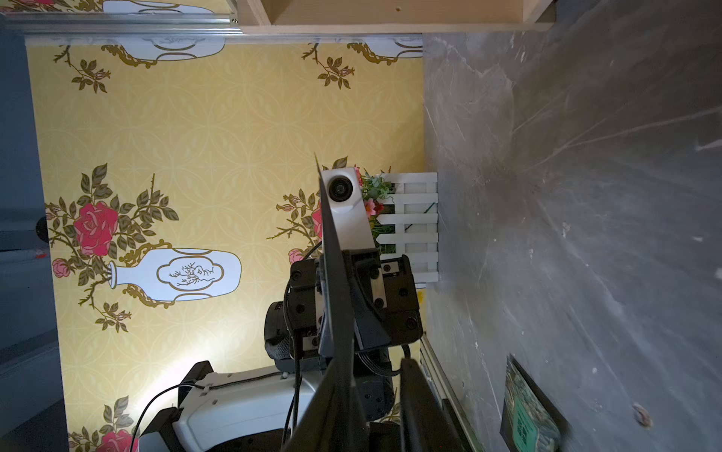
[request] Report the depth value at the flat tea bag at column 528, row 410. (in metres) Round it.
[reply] 0.22
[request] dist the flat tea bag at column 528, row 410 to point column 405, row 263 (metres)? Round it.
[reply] 0.16
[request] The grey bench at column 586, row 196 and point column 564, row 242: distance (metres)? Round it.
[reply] 0.03
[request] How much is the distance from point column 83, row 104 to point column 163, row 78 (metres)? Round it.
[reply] 0.19
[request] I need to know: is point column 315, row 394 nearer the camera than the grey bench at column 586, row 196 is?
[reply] yes
